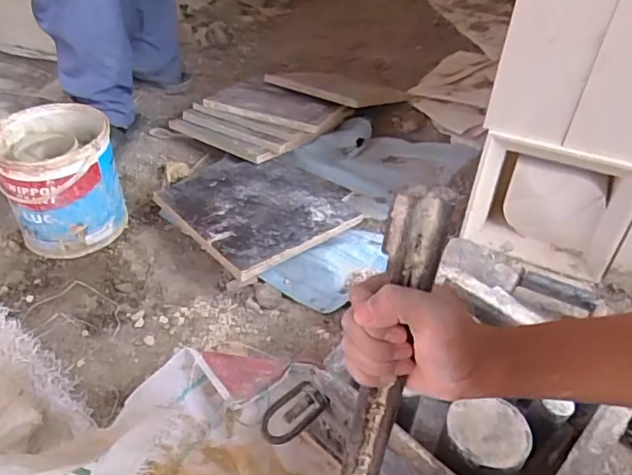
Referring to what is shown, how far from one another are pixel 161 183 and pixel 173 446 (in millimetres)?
525

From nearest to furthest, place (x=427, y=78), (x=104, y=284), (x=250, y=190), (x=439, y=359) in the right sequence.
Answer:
(x=439, y=359), (x=104, y=284), (x=250, y=190), (x=427, y=78)

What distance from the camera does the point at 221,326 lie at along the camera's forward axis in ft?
2.499

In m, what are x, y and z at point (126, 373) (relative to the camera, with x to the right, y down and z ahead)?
(-0.252, 0.180, 0.698)

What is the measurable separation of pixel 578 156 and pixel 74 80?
86.3 cm

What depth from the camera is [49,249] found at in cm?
81.0

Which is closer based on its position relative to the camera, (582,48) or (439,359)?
(439,359)

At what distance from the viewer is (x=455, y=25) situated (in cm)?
173.3

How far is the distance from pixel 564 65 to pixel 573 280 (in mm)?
328

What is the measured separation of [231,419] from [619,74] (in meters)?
0.613

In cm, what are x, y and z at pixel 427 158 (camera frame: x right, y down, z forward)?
(22.0, -16.0, 109.4)

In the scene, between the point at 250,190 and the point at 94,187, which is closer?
the point at 94,187

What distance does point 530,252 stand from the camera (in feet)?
2.826

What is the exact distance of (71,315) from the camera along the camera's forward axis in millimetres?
745

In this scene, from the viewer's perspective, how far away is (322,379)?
0.565 metres

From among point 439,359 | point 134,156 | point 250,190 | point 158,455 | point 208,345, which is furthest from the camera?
point 134,156

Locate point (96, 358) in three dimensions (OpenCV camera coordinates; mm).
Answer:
(-298, 164, 708)

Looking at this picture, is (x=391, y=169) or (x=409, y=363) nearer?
(x=409, y=363)

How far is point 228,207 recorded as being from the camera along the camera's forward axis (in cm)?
86.9

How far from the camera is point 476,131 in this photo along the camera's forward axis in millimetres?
1136

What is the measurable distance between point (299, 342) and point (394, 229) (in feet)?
1.488

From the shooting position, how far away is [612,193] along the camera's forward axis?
761 mm

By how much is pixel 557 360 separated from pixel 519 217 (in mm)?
507
